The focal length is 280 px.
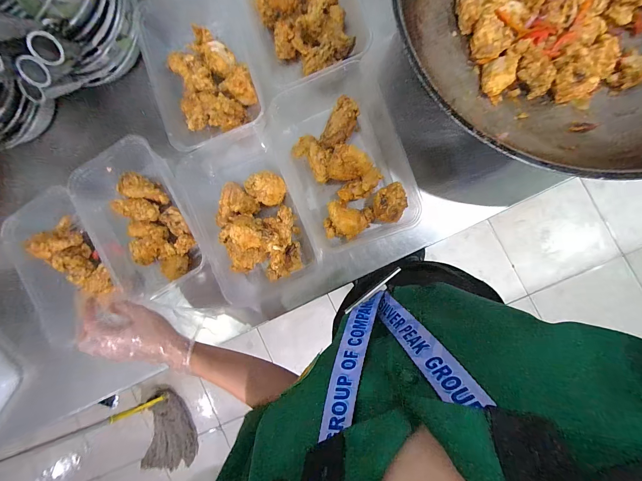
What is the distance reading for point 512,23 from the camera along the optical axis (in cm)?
36.7

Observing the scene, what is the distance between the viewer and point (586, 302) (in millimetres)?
1191

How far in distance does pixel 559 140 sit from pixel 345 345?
374 mm

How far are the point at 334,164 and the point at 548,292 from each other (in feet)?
4.361

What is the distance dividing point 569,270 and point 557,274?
0.165 ft

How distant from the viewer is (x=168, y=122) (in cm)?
44.4

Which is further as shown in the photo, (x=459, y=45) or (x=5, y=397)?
(x=5, y=397)

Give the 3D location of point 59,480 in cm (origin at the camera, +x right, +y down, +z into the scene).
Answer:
(-162.6, 149.4, 173.5)

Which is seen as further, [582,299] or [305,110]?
[582,299]

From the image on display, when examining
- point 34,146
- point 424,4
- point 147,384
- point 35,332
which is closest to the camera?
point 424,4

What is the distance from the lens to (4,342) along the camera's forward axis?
595 millimetres

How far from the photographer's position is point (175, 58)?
0.455 meters

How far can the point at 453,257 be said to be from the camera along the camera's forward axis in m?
1.417

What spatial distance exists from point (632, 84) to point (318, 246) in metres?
0.457

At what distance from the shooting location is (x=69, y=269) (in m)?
0.482

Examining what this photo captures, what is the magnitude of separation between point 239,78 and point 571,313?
1.517 m

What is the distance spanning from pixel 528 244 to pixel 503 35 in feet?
3.826

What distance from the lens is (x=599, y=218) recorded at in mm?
1211

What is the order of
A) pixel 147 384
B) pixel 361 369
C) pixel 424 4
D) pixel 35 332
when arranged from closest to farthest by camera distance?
pixel 361 369
pixel 424 4
pixel 35 332
pixel 147 384

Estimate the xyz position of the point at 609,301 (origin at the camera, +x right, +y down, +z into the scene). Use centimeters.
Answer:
(123.4, 26.2, 119.2)

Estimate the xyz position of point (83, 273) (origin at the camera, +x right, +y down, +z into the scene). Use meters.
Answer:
(-0.426, 0.059, 0.500)

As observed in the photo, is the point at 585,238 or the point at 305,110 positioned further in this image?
the point at 585,238

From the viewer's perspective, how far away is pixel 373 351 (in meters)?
0.219
